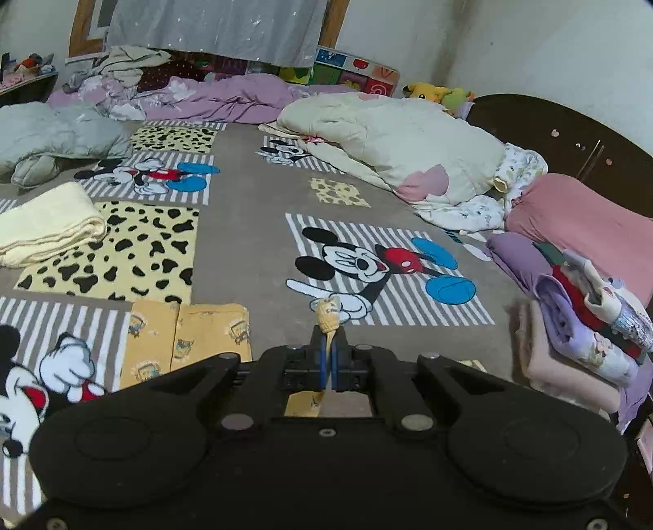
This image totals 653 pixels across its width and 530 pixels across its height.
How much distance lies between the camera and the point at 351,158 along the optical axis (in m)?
0.941

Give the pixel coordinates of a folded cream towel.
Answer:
[45,228]

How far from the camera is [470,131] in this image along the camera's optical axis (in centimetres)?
94.2

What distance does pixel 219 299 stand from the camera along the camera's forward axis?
396 millimetres

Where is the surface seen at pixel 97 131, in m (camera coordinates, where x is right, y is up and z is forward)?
(-0.624, 0.356, 0.589)

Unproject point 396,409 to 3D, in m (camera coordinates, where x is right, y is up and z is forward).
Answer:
(0.016, -0.035, 0.064)

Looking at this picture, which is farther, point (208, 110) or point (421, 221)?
point (208, 110)

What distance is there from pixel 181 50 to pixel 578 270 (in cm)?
175.3

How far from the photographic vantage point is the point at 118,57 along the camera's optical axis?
0.897m

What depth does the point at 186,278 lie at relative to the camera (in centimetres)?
40.6

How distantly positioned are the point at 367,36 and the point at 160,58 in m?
1.115

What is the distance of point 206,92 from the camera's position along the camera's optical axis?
106.6cm

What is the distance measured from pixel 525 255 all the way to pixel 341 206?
1.632 ft

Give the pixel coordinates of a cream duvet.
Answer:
[388, 151]

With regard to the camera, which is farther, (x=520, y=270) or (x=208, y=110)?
(x=208, y=110)

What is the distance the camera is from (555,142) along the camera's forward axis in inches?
34.61

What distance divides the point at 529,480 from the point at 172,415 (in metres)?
0.076

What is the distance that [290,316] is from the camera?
414 millimetres

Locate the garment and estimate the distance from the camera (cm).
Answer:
(188,338), 32.7 cm

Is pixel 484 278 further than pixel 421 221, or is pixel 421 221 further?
pixel 421 221
